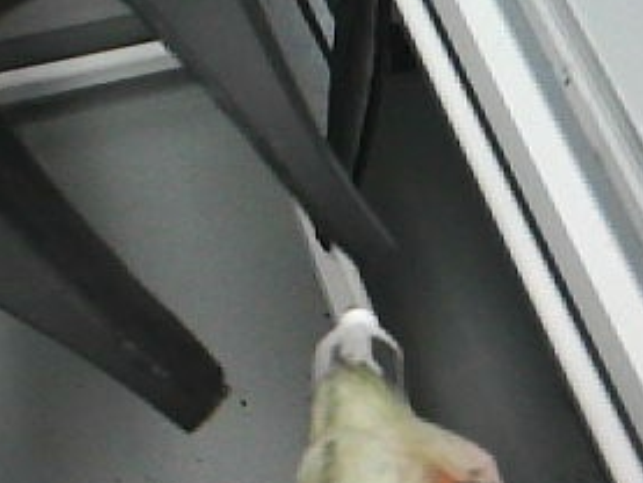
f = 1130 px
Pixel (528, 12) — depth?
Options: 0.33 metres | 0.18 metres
0.33 metres
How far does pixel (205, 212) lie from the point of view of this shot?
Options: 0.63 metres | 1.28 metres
1.28 metres
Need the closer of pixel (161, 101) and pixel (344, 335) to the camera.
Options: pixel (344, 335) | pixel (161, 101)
pixel (344, 335)
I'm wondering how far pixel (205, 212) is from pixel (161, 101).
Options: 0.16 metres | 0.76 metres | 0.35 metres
0.16 metres
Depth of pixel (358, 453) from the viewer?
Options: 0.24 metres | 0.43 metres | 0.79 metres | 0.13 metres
0.13 metres
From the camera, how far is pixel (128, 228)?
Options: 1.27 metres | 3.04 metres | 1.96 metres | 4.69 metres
1.27 metres
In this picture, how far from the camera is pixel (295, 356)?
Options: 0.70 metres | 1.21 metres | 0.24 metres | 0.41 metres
1.21 metres
